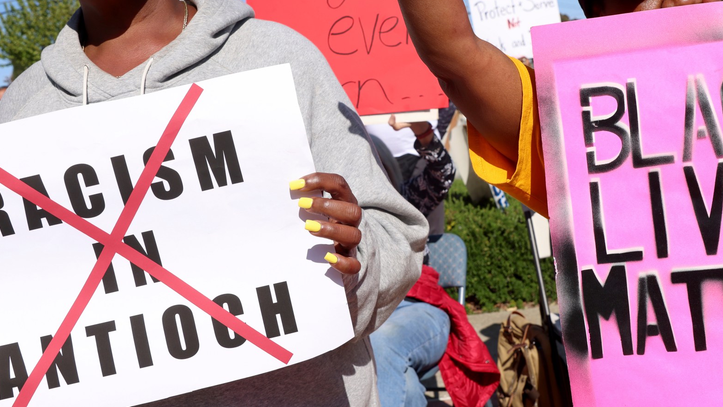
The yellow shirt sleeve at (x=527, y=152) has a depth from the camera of 127 centimetres.
